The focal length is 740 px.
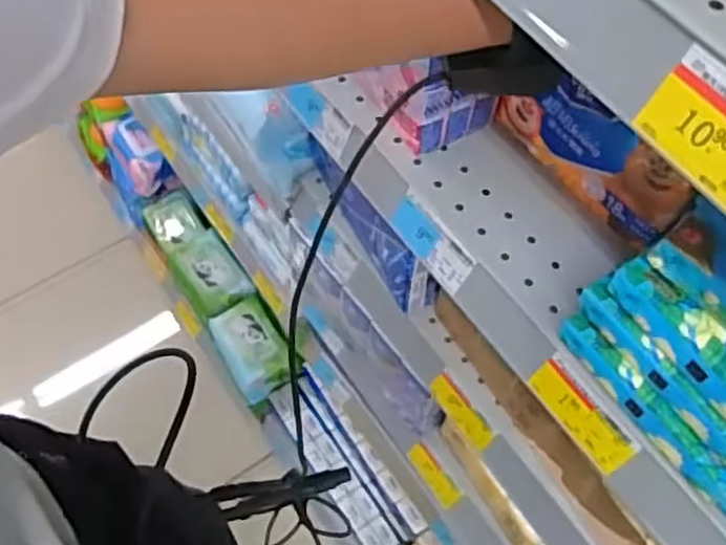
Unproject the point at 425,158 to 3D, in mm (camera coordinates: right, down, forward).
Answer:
(47, -86, 558)

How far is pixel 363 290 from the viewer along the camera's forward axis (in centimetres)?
77.4

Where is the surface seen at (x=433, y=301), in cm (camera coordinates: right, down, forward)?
(6.9, 2.8, 71.9)

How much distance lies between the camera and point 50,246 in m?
1.57

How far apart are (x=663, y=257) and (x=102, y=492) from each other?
1.129 feet

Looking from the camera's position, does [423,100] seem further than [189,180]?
No

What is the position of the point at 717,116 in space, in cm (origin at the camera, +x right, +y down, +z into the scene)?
(13.6, -6.0, 28.5)

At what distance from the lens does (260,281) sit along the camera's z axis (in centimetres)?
118.2

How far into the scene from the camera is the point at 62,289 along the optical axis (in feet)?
5.08

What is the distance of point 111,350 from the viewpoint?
4.219 ft

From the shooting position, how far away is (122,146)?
1.39 meters

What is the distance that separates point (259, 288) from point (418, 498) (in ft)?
1.34

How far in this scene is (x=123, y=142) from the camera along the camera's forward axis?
1381mm

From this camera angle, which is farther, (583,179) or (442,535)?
(442,535)

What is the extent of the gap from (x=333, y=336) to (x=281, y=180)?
22.9 centimetres

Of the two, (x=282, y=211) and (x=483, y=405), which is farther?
(x=282, y=211)

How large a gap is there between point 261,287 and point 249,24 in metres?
0.87

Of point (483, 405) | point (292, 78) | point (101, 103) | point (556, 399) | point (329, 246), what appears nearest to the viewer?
point (292, 78)

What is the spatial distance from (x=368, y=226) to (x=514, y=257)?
0.706ft

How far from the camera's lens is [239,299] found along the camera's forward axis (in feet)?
4.09

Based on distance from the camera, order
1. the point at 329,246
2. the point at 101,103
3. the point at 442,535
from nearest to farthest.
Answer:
the point at 329,246 < the point at 442,535 < the point at 101,103

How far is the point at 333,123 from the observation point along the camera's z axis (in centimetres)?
60.1

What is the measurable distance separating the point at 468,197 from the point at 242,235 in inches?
26.42
